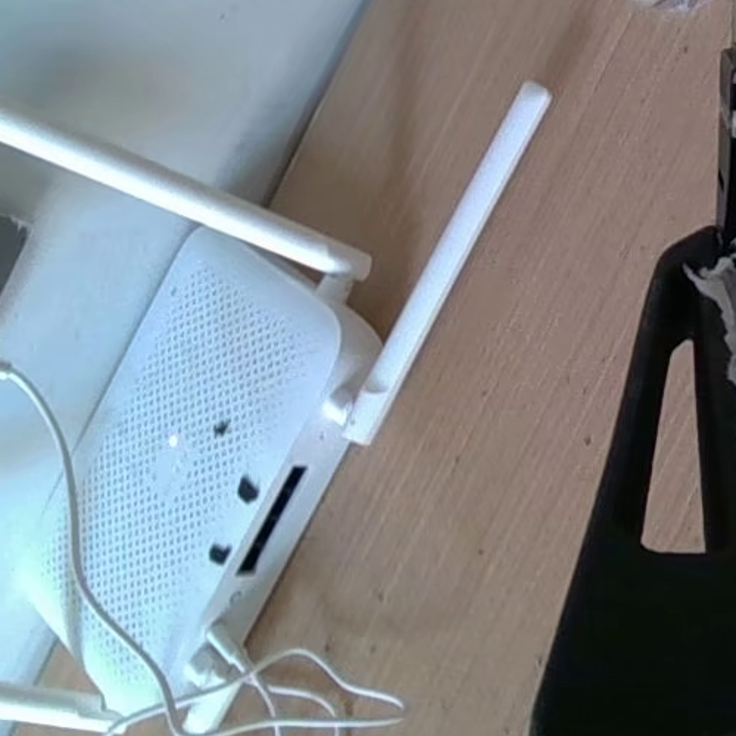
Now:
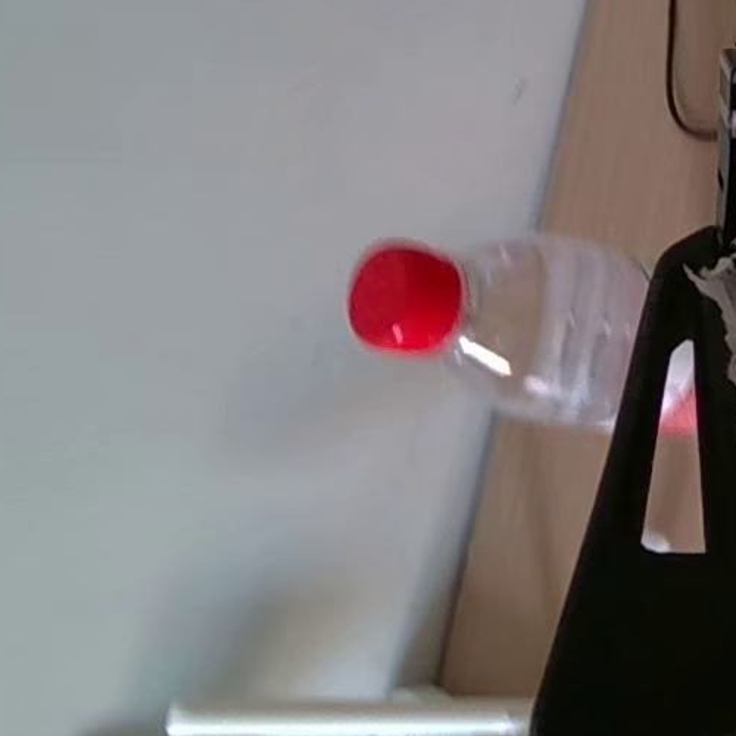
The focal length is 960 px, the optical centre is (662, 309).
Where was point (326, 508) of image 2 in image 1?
out of view
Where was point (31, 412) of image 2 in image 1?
out of view
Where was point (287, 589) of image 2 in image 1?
[105, 52]
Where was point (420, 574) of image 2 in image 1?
[258, 110]
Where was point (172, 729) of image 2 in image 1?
out of view
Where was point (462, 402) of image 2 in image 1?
out of view
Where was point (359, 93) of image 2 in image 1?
out of view
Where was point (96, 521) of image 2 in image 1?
out of view
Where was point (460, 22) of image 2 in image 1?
out of view
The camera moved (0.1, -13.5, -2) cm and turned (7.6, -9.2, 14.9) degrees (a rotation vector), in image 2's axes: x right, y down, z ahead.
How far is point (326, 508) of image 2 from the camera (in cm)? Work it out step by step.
In image 1: out of view, so can't triangulate
Estimated depth ~ 47.8 cm
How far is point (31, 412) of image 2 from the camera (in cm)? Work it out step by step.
In image 1: out of view, so can't triangulate
Estimated depth ~ 37.7 cm
